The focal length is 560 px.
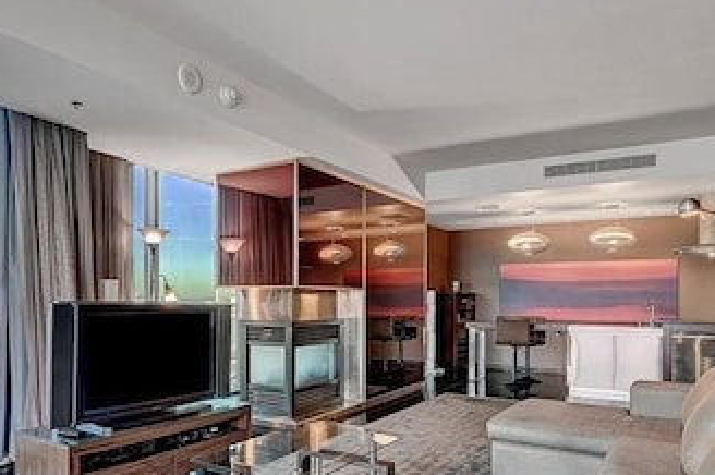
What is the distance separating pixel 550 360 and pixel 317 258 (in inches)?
212

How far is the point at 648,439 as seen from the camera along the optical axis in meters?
3.12

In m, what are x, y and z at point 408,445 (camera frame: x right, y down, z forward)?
(0.39, 1.67, 4.38)

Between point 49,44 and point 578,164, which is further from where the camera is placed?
point 578,164

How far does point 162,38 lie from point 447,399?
4769 millimetres

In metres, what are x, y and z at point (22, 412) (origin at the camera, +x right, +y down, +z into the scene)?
(-2.44, 1.28, 3.73)

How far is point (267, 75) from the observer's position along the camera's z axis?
164 inches

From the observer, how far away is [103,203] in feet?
15.5

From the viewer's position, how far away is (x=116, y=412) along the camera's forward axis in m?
3.03

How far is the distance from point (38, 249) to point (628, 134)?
5.38 metres

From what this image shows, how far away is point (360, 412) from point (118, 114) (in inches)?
148

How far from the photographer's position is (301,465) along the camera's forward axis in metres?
2.74

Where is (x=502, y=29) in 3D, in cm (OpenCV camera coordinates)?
(82, -120, 359)

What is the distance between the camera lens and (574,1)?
3.31m

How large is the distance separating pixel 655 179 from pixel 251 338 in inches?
176

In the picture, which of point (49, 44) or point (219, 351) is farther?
point (219, 351)

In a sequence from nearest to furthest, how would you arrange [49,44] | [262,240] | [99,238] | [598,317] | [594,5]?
1. [49,44]
2. [594,5]
3. [99,238]
4. [262,240]
5. [598,317]

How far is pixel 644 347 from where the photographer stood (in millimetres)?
7567

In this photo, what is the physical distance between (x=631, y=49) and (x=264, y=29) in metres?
2.35

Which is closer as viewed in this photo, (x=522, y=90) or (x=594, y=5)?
(x=594, y=5)

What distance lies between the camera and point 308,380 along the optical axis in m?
5.65

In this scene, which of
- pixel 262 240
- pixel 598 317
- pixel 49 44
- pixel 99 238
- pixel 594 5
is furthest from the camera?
pixel 598 317

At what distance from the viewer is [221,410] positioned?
3636mm
